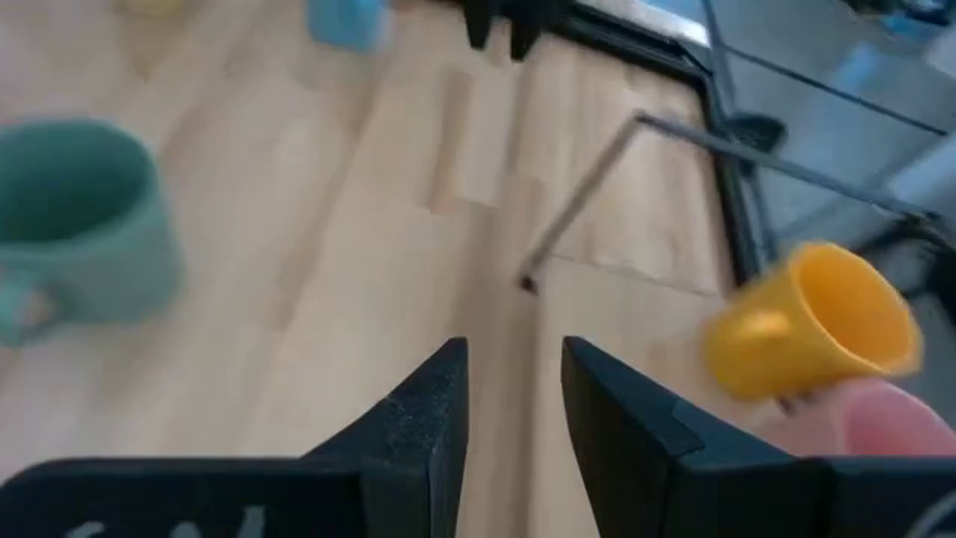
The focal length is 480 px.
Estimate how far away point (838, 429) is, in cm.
24.2
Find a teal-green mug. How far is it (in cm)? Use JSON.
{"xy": [91, 260], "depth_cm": 23.3}
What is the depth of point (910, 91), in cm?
308.3
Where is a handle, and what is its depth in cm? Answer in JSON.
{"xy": [21, 289], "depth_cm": 22.4}
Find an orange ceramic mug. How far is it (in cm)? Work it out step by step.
Location: (814, 328)
Opposite edges: (795, 252), (820, 384)
Apparent size = √((820 - 795)² + (384 - 252)²) = 134 px
Actual size ≈ 8.3 cm
Distance = focal length × actual size / apparent size = 480 × 8.3 / 134 = 29.7 cm
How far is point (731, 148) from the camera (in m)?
0.273
